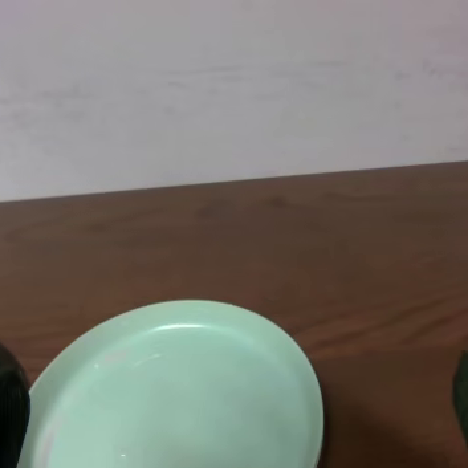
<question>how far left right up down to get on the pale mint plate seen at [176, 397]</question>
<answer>left 0.036 m and down 0.152 m</answer>
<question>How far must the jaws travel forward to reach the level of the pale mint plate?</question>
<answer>0.152 m</answer>
